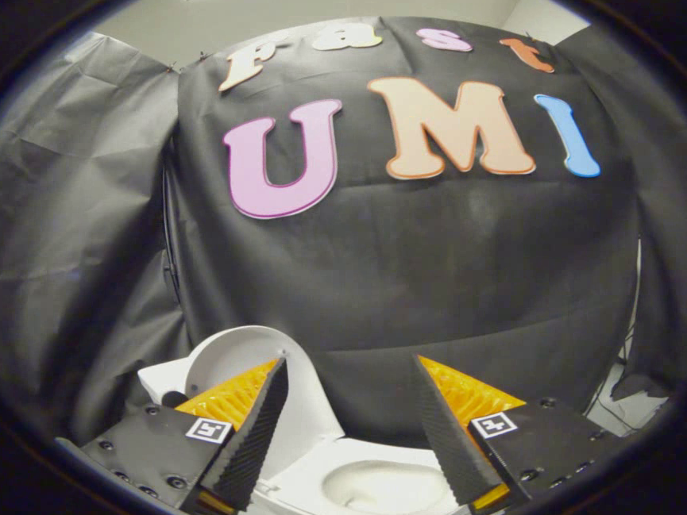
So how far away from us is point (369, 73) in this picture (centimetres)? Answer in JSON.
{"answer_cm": 47.8}

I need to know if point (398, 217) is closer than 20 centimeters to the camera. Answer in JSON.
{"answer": false}

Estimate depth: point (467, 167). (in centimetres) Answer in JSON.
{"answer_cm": 45.0}

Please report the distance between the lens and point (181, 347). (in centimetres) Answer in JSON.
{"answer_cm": 67.0}

